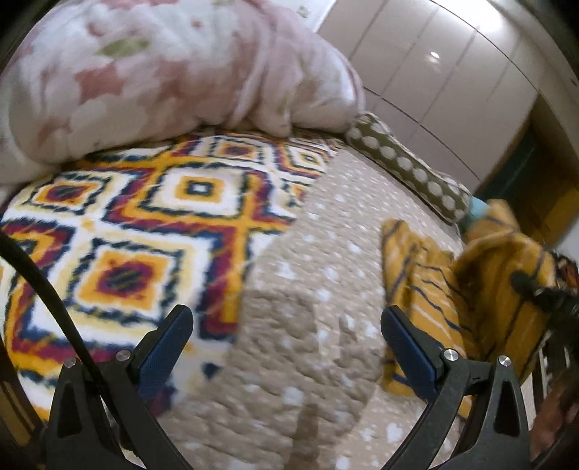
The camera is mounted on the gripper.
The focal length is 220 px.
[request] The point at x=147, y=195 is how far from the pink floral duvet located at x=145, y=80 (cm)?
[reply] 12.4 cm.
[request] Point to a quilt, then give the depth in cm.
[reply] x=326, y=289, 18.7 cm
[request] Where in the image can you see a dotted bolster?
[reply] x=405, y=170
